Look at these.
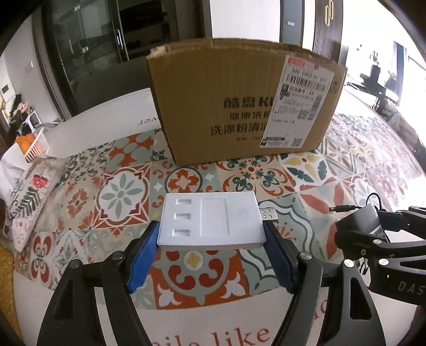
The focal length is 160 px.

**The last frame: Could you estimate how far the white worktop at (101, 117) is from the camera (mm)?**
378 millimeters

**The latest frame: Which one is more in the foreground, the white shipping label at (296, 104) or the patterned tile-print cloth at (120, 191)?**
The white shipping label

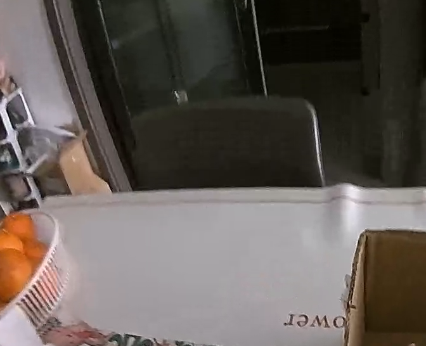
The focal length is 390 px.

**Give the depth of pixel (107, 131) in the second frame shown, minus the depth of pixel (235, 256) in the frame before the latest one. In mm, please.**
1743 millimeters

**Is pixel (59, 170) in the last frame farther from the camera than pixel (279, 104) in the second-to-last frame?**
Yes

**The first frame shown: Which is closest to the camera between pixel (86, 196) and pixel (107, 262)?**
Pixel (107, 262)

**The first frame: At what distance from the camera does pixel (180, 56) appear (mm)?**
109 millimeters

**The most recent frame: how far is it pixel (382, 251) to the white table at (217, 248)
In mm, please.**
297 millimeters

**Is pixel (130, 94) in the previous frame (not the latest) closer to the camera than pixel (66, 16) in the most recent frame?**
Yes

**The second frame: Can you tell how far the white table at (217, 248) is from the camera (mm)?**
555 millimeters

